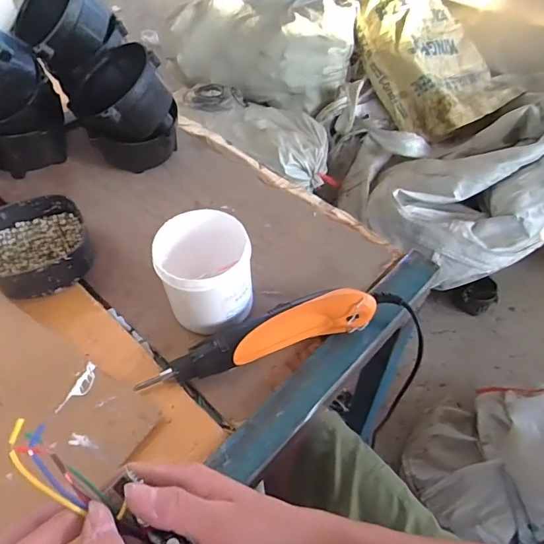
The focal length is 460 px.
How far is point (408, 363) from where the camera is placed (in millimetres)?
1372

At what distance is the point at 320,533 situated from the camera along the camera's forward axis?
307 mm

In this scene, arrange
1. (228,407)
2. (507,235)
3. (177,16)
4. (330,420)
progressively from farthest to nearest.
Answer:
(177,16) > (507,235) > (330,420) > (228,407)

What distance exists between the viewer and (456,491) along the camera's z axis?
938 mm

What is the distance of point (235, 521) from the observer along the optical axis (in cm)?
27.8

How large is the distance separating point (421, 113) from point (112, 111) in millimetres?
1246

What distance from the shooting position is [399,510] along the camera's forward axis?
54.6 centimetres

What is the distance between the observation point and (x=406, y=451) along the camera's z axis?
113.0 cm

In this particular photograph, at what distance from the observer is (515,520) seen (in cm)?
89.4

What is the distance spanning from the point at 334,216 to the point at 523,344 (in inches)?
47.78

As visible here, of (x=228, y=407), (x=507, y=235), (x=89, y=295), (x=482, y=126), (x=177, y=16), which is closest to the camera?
(x=228, y=407)

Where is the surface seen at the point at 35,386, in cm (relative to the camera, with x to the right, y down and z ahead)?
(-23.6, 11.4, 45.9)

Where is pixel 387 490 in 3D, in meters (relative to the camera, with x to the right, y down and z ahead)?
(0.143, 0.272, 0.572)

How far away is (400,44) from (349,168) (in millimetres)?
428

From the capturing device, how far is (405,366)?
1.378 m

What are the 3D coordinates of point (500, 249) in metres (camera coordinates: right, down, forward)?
(0.632, -0.063, 1.273)

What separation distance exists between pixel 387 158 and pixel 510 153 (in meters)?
0.385

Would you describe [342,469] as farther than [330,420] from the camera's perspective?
No

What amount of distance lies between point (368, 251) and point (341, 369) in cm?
17.4

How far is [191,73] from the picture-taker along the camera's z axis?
1764 millimetres

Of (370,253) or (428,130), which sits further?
(428,130)

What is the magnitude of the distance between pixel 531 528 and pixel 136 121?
101.0 centimetres

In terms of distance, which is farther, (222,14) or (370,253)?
(222,14)
